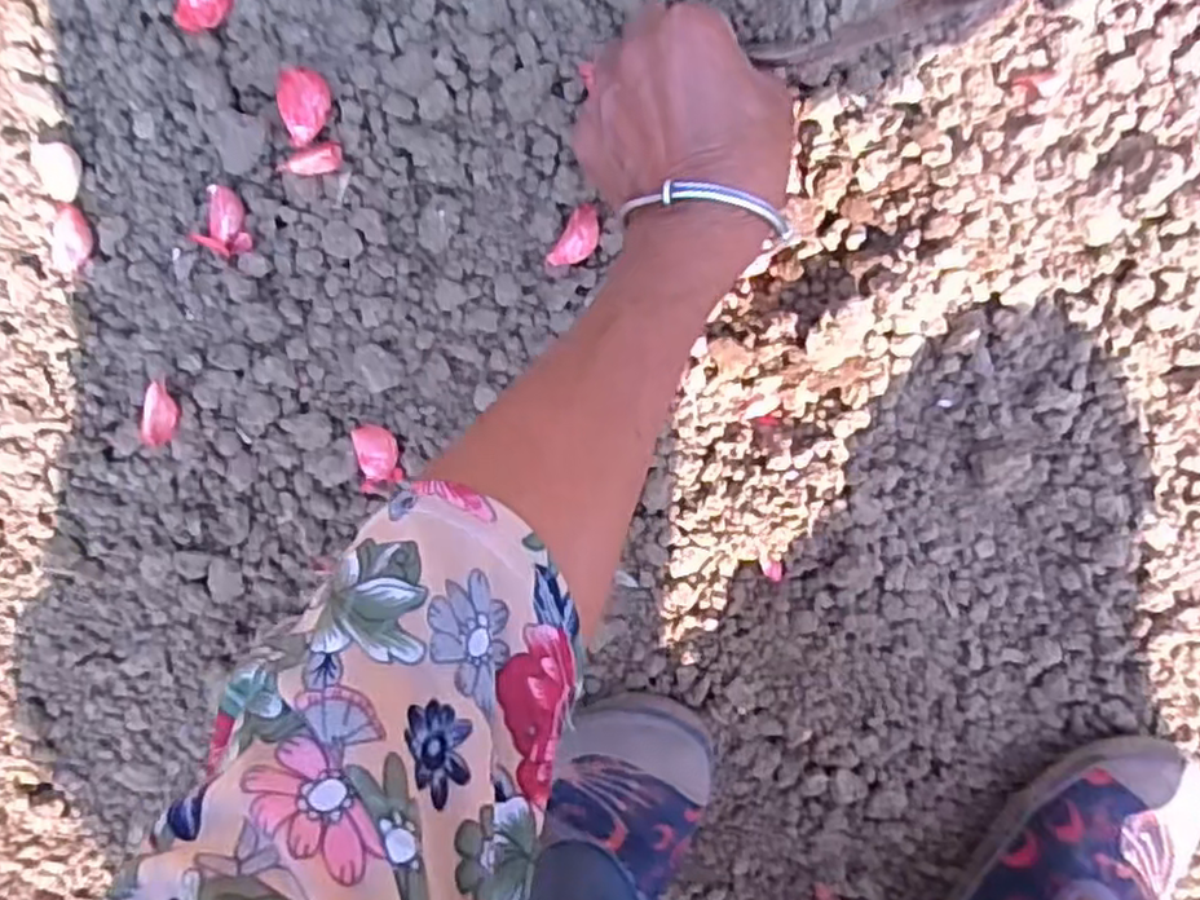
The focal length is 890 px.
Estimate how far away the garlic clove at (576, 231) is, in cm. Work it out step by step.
Opposite edges: (591, 203), (556, 267)
Real span: about 3.4 cm
Span in pixels = sqrt((591 - 556)^2 + (267 - 203)^2) = 73 px
Depth = focal length * real span / span in pixels = 890 * 3.4 / 73 = 41.5 cm
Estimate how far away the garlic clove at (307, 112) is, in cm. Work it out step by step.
Opposite edges: (301, 67), (301, 147)
Real span: about 3.7 cm
Span in pixels = 147 - 67 = 80 px
Depth = focal length * real span / span in pixels = 890 * 3.7 / 80 = 41.2 cm
